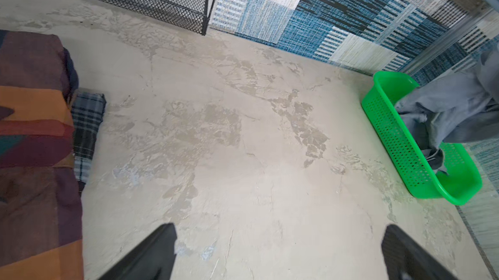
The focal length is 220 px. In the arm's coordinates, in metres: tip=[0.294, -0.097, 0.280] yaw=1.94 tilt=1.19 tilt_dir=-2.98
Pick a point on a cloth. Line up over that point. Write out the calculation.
Cloth: pixel (32, 258)
Going straight down, the gripper lands at: (183, 278)
Gap right in the image ≈ -0.137 m
Gap up in the image ≈ 0.009 m
Image right, in the arm's axes = (cos(yaw), sin(yaw)) = (cos(1.94), sin(1.94)) = (-0.361, 0.933)
Image up, in the arm's axes = (-sin(yaw), cos(yaw)) = (-0.933, -0.361)
Move = gap right · image right + gap up · image up = -0.137 · (-0.361, 0.933) + 0.009 · (-0.933, -0.361) = (0.041, -0.131) m
Goal = tip + move = (0.294, -0.097) + (0.041, -0.131) = (0.335, -0.228) m
Length of the move = √(0.041² + (-0.131)²) = 0.137 m
Lined up before moving (within 0.02 m)? 0.137 ≥ 0.02, so no
